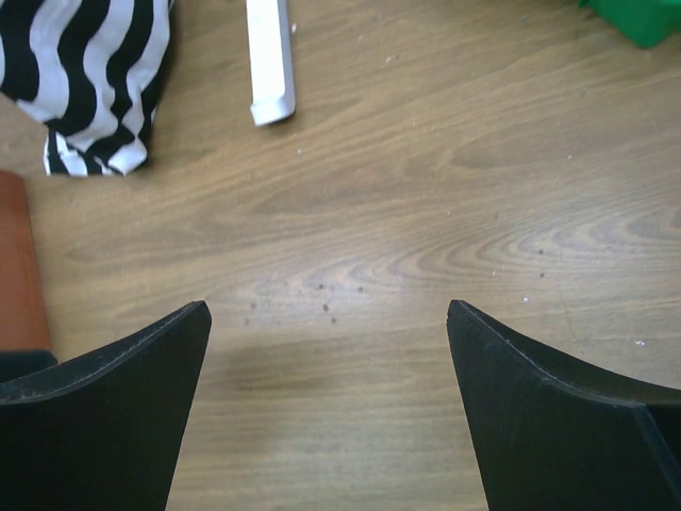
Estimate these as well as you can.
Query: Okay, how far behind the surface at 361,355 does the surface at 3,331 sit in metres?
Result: about 0.073 meters
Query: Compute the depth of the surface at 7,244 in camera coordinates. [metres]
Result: about 0.407 meters
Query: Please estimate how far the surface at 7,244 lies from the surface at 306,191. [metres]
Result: about 0.314 meters
